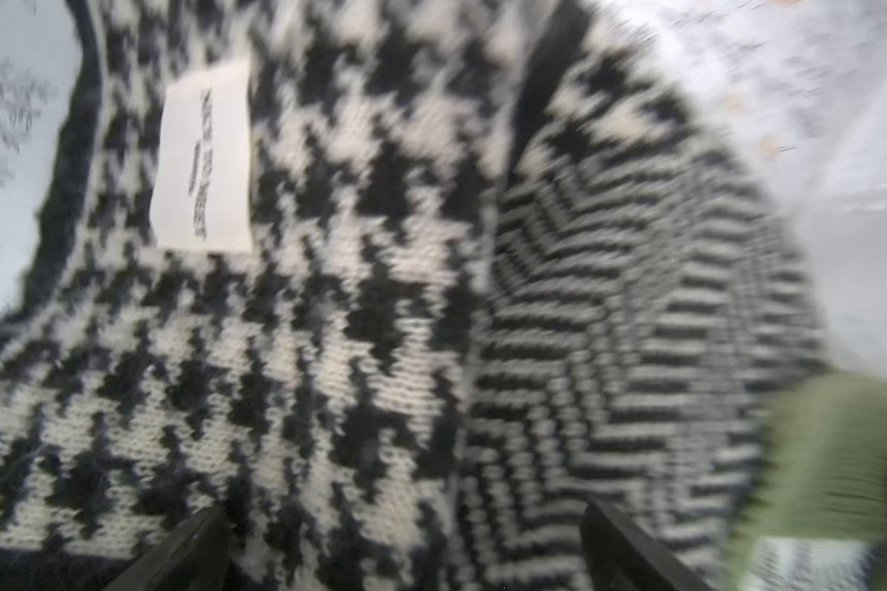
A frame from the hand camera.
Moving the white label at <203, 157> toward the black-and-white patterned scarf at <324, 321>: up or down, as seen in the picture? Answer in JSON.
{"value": "down"}
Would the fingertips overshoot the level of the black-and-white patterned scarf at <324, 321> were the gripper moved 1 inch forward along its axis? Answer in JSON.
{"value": true}
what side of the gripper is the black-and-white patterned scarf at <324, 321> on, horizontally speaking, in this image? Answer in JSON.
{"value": "left"}
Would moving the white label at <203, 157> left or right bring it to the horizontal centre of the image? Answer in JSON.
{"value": "right"}
